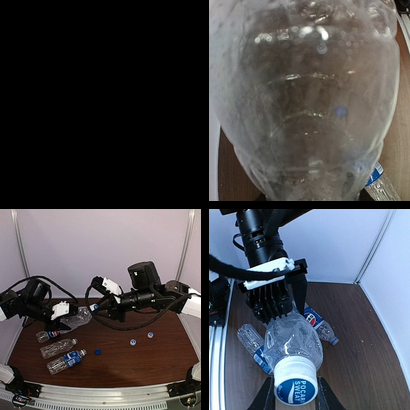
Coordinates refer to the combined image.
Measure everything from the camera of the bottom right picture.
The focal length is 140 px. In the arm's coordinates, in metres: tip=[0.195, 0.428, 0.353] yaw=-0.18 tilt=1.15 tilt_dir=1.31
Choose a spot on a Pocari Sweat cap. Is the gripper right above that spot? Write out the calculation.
Pocari Sweat cap: pixel (295, 387)
Where the gripper would land: (295, 384)
Gap right in the picture: about -0.002 m
Gap up in the picture: about -0.005 m
Picture right, in the arm's axes = (cos(yaw), sin(yaw)) = (cos(-0.18), sin(-0.18)) = (0.984, -0.179)
Picture up, in the arm's axes = (-sin(yaw), cos(yaw)) = (0.179, 0.984)
Move = gap right * picture right + gap up * picture up = -0.002 * (0.984, -0.179) + (-0.005) * (0.179, 0.984) = (-0.003, -0.005) m
New position = tip + move = (0.195, 0.428) + (-0.003, -0.005) = (0.192, 0.423) m
Distance to move = sqrt((-0.003)^2 + (-0.005)^2) = 0.006 m
Lined up (within 0.02 m)? 0.006 < 0.02, so yes
